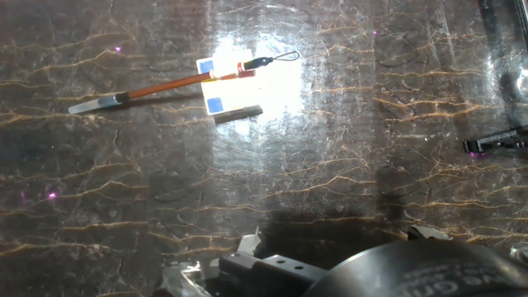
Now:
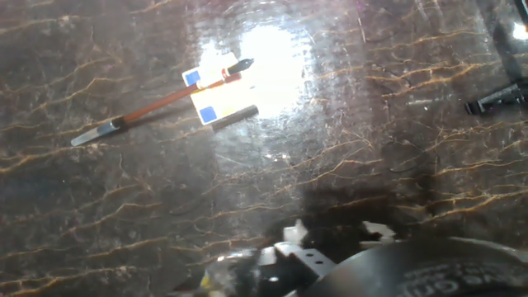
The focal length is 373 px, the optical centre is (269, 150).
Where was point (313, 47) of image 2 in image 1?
[327, 60]
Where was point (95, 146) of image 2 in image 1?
[92, 118]
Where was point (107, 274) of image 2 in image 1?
[79, 249]
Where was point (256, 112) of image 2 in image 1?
[261, 113]
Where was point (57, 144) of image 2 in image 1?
[53, 109]
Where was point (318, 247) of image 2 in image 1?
[297, 257]
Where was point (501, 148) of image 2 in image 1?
[491, 191]
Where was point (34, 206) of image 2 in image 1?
[16, 168]
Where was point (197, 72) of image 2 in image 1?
[212, 61]
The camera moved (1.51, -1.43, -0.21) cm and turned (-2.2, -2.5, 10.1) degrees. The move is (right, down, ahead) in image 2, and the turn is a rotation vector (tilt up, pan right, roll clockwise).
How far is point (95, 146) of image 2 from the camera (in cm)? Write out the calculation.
In image 1: (92, 118)
Lens distortion: small
Corrected for the turn = (92, 118) rotated by (2.2, 2.5, -10.1) degrees = (107, 134)
Shift in x = 107 − 95 = 12 px
Pixels from centre = 107 − 269 = -162 px
Depth = (focal length × move right − pixels from centre × move ahead) ÷ shift = (373 × 1.51 − (-162) × (-0.21)) ÷ 12 = (563.23 − 34.02) ÷ 12 = 529.21 ÷ 12 = 44.1 cm
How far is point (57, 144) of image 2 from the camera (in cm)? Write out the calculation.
In image 1: (53, 109)
Lens distortion: small
Corrected for the turn = (53, 109) rotated by (2.2, 2.5, -10.1) degrees = (69, 132)
Shift in x = 69 − 57 = 12 px
Pixels from centre = 69 − 269 = -200 px
Depth = (focal length × move right − pixels from centre × move ahead) ÷ shift = (373 × 1.51 − (-200) × (-0.21)) ÷ 12 = (563.23 − 42) ÷ 12 = 521.23 ÷ 12 = 43.4 cm
